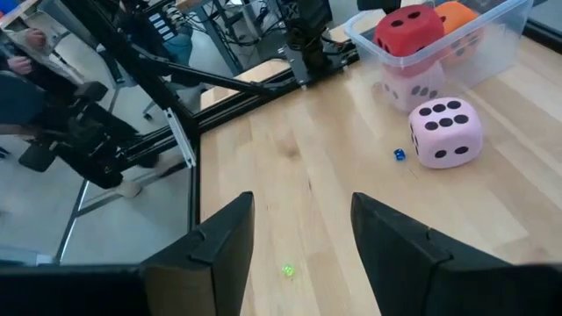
Would a straight-line move of 30 in from the gripper's fingertips be enough to reach the small blue die @ (x=399, y=153)? Return a boolean.
true
To get to the pink die @ (x=445, y=126), does the red die @ (x=410, y=27) need to travel up or down in the frame?
down
Quick one: left or right to line the gripper up with the red die @ (x=410, y=27)?
right
Which horizontal side of the robot's hand does the pink die @ (x=445, y=126) occupy in the photo?
right
